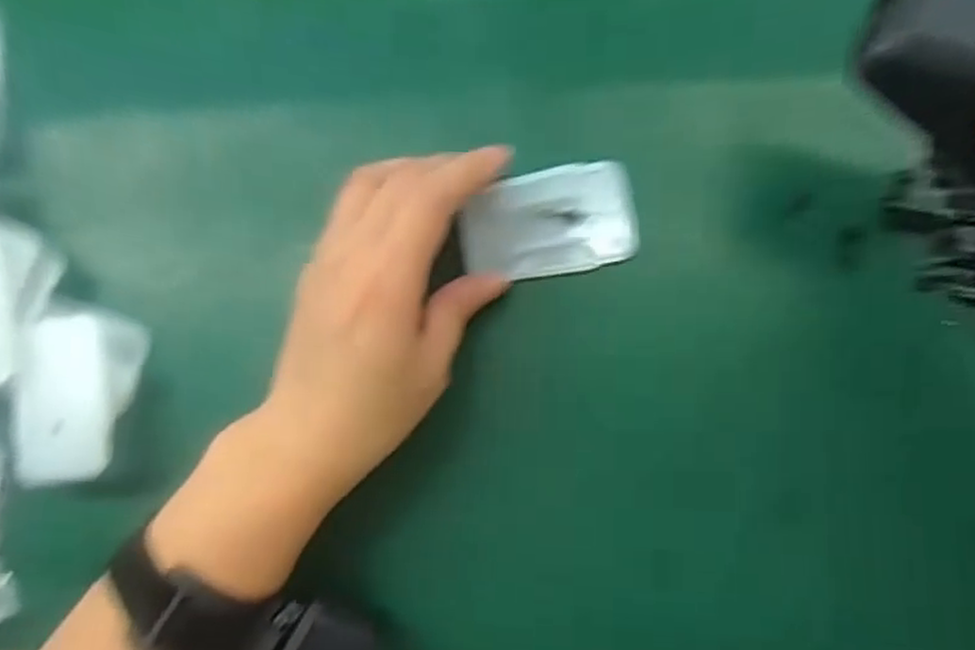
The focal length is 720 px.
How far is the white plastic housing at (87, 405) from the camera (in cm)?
31.4
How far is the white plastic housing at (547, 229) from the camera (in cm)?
30.9
